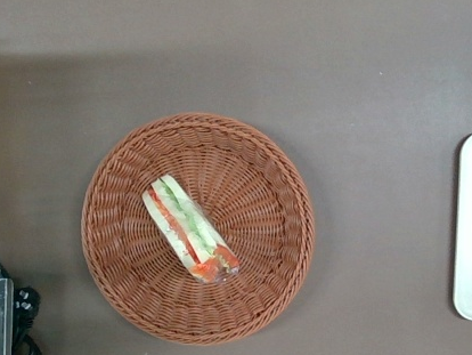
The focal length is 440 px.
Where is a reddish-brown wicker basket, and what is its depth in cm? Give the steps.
Position in the image: (230, 169)
Edges: (82, 228), (314, 228)
Size in pixels = 314 - 82 = 232 px
Real size ≈ 29.0 cm
Distance from the camera = focal length × real size / size in pixels = 440 × 29.0 / 232 = 55.0 cm
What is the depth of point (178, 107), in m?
0.59
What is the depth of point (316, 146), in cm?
60.6
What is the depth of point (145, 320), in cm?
57.3
